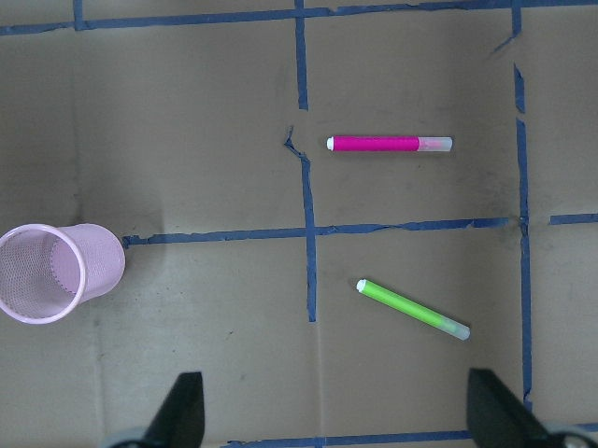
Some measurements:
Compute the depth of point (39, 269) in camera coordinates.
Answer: approx. 0.443 metres
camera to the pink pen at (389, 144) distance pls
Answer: approx. 0.466 metres
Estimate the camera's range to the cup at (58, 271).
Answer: approx. 0.467 metres
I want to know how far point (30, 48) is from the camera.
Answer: approx. 0.473 metres
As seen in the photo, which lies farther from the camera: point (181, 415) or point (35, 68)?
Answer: point (35, 68)
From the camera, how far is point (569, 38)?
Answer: approx. 0.472 metres
